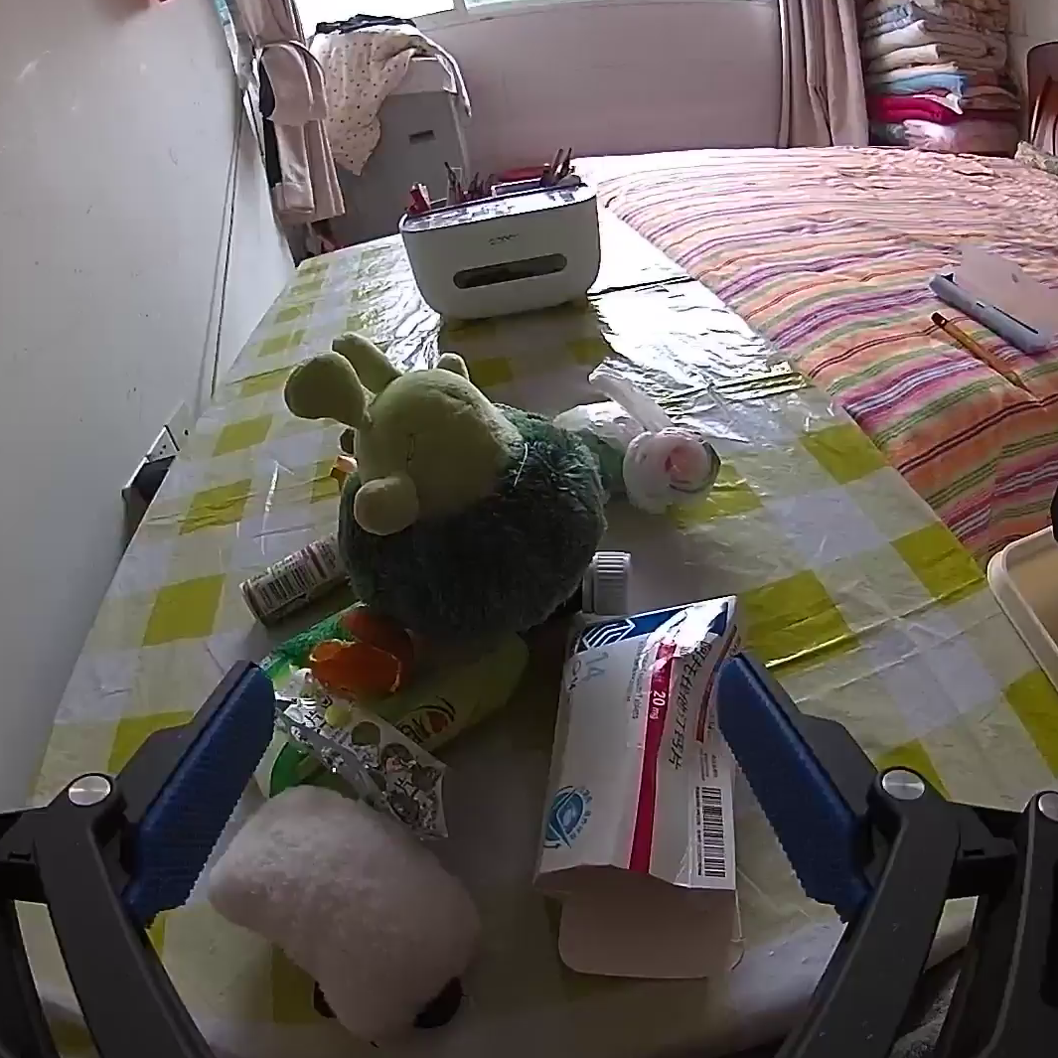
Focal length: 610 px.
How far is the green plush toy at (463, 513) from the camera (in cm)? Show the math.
Physical span ~ 12.3 cm
Endpoints: (286, 400), (577, 586)
Span in pixels = sqrt((577 - 286)**2 + (586 - 400)**2) = 345 px
Distance = focal length * physical span / span in pixels = 610 * 12.3 / 345 = 21.7 cm
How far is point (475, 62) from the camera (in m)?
2.171
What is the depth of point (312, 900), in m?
0.162
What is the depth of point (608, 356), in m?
0.526
